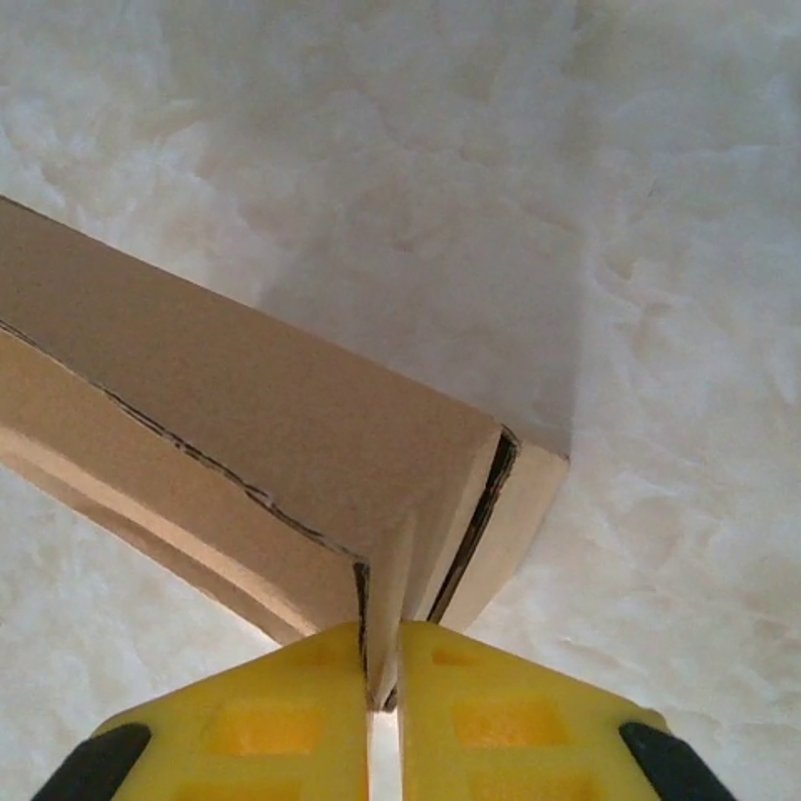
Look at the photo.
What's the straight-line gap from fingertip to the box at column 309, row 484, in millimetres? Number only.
27

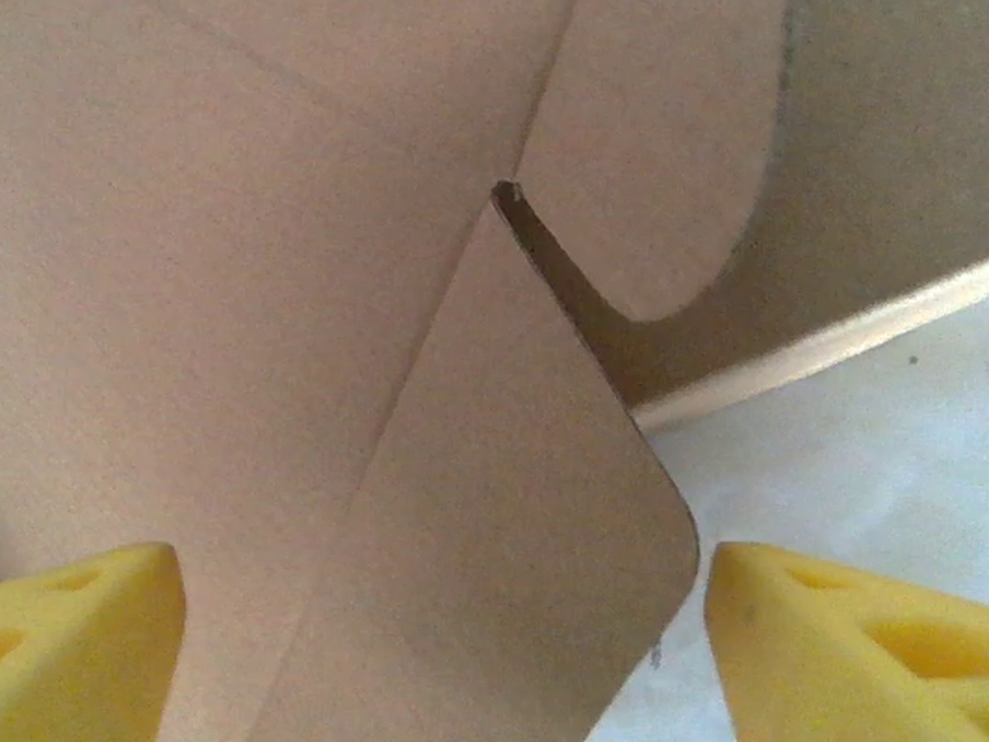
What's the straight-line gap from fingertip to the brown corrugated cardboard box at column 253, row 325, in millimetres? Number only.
60

